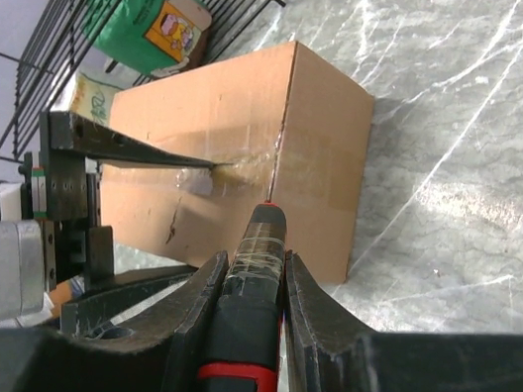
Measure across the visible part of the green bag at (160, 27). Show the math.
True size ~ 14.4 cm
Edge pixels: (84, 27), (208, 27)
Size in pixels = 208 - 84 = 124 px
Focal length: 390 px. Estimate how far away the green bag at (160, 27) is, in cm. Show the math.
Depth = focal length * true size / size in pixels = 390 * 14.4 / 124 = 45.3 cm
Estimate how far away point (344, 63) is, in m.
0.350
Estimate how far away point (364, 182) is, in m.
0.320
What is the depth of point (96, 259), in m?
0.273
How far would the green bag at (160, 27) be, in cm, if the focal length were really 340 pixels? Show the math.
Depth = focal length * true size / size in pixels = 340 * 14.4 / 124 = 39.5 cm
